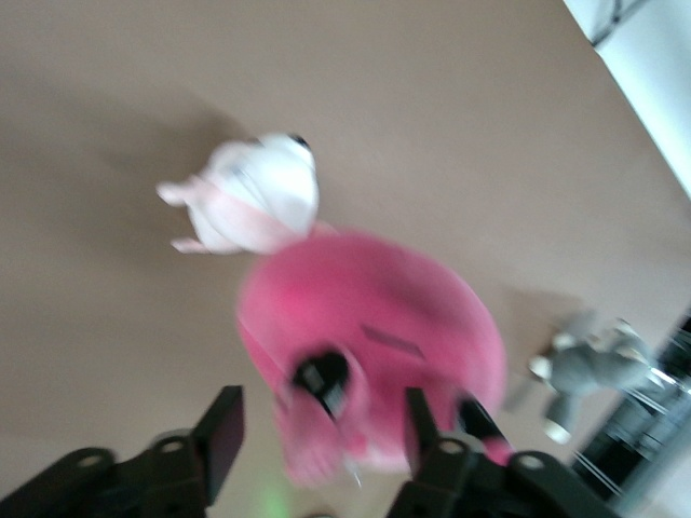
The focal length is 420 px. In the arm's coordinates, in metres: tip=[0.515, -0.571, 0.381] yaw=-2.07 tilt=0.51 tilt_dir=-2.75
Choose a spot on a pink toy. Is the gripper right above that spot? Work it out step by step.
Pink toy: pixel (361, 297)
Spot straight below the gripper: (313, 405)
Error right in the image ≈ 0.036 m
Error up in the image ≈ 0.029 m
Image right, in the arm's axes = (cos(yaw), sin(yaw)) = (cos(-2.07), sin(-2.07)) = (-0.479, -0.878)
Image up, in the arm's axes = (-sin(yaw), cos(yaw)) = (0.878, -0.479)
Move = error right × image right + error up × image up = 0.036 × (-0.479, -0.878) + 0.029 × (0.878, -0.479) = (0.008, -0.045) m
New position = tip + move = (0.515, -0.571) + (0.008, -0.045) = (0.523, -0.616) m
Length of the move = √(0.008² + (-0.045)²) = 0.046 m
Lined up (within 0.02 m)? 0.046 ≥ 0.02, so no
